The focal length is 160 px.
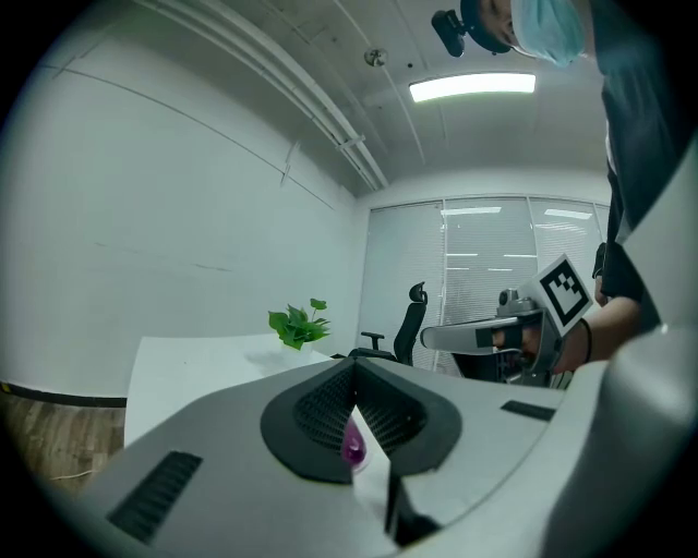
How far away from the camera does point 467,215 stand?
1764mm

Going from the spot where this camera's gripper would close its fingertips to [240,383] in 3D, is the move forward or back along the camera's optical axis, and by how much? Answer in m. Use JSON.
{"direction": "forward", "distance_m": 0.210}

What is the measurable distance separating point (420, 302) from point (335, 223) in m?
1.521

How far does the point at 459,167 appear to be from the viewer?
6.026 ft

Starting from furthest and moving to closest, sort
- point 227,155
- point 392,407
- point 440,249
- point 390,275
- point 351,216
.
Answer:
point 351,216, point 390,275, point 440,249, point 227,155, point 392,407

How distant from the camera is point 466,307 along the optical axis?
5.432ft

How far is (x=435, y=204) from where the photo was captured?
6.531ft

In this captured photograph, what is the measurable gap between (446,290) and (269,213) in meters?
2.087

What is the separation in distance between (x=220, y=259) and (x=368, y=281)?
1.796 metres

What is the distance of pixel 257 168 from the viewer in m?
1.248

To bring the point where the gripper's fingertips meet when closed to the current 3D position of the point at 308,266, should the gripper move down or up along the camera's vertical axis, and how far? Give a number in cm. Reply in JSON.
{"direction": "up", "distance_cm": 18.6}

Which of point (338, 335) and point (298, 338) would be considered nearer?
point (298, 338)

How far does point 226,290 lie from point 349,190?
229.1 centimetres

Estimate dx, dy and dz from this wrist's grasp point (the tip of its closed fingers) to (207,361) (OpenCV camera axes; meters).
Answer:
(-0.428, 0.191, 0.251)

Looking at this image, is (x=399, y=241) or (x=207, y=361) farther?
(x=399, y=241)

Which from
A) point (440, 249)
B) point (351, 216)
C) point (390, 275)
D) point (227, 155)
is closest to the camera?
point (227, 155)

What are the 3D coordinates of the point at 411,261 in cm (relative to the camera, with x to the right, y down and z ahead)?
(79.0, -22.5, 207.0)

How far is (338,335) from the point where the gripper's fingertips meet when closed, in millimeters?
2281

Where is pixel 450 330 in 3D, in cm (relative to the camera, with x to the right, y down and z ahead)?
(10.5, 5.6, 15.4)

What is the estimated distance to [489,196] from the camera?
63.10 inches

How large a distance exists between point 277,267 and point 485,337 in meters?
1.606

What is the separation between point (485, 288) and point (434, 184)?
1.556m

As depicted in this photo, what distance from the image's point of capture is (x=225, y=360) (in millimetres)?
403

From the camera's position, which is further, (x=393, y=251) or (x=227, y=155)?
(x=393, y=251)

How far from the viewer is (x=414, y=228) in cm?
210.5

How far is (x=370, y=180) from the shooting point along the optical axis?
89.96 inches

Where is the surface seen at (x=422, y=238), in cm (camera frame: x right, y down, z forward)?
(93.9, -52.9, 203.4)
